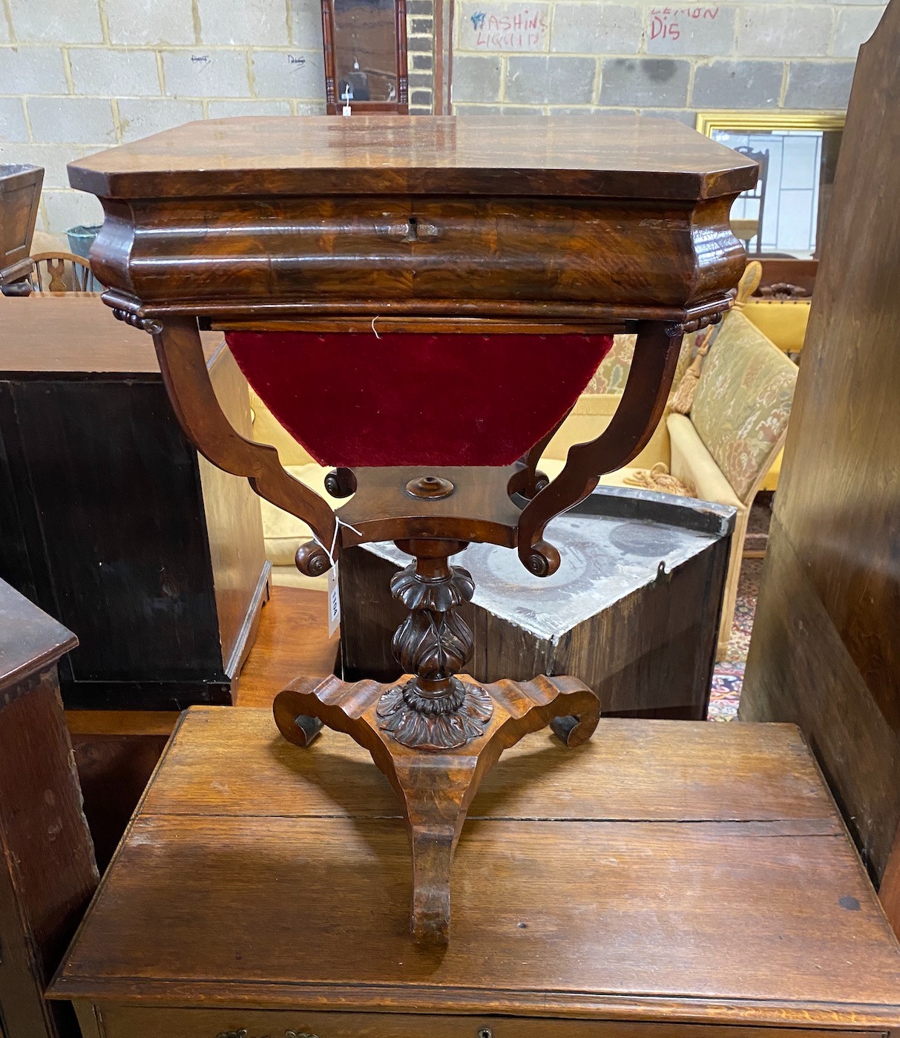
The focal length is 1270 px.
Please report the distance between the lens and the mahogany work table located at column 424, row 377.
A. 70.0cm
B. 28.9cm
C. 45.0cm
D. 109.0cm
D. 109.0cm
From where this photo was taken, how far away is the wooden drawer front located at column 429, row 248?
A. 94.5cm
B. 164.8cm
A. 94.5cm
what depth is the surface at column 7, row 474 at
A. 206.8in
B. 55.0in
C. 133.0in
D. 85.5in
B. 55.0in
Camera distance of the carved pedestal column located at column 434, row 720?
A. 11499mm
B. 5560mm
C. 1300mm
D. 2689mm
C. 1300mm
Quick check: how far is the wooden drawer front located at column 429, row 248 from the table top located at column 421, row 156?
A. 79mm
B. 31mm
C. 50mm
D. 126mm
A. 79mm
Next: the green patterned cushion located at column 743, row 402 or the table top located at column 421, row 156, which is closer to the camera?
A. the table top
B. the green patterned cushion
A. the table top
